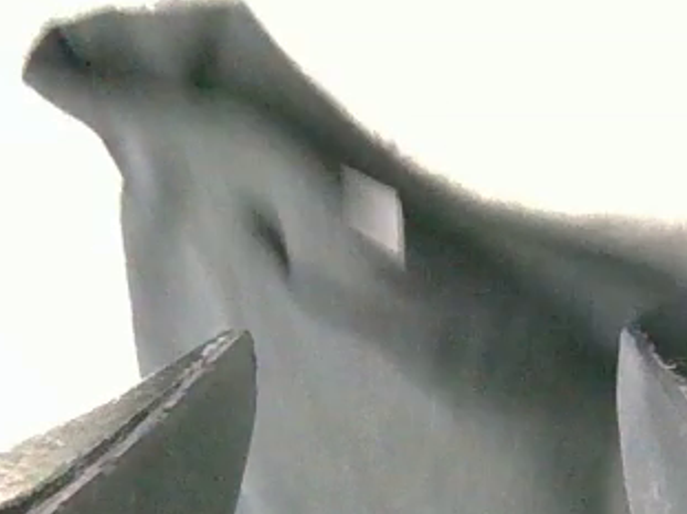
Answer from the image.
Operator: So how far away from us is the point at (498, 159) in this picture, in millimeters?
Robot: It's 156 millimeters away.
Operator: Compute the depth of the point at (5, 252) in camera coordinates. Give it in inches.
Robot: About 14 inches from the camera.
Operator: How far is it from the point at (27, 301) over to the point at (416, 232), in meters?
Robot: Looks like 0.24 meters.
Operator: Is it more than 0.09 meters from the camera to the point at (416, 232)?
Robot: Yes
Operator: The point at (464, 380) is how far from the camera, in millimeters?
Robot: Approximately 184 millimeters.
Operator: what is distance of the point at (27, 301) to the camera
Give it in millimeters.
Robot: I'd estimate 371 millimeters.
